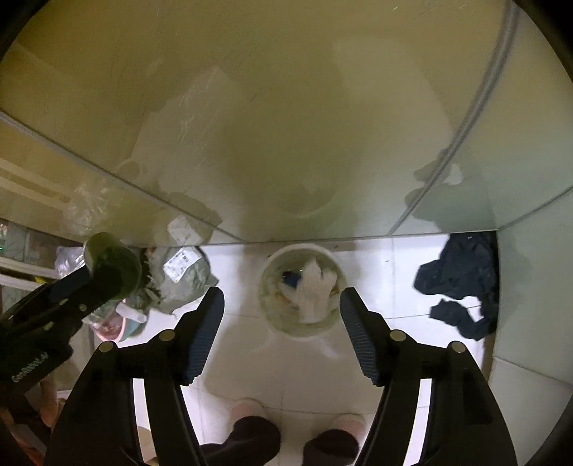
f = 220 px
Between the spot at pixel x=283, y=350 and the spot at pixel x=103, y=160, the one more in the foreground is the spot at pixel x=103, y=160.
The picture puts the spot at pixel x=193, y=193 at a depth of 24.2 centimetres.
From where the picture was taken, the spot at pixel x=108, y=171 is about 16.7 centimetres away.
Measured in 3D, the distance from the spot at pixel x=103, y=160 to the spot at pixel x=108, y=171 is 2.7 centimetres.
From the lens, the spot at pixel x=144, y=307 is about 57.9 centimetres away.
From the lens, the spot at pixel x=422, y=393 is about 39.0 centimetres away.
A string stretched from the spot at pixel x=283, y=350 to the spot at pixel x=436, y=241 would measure 49.3 centimetres.
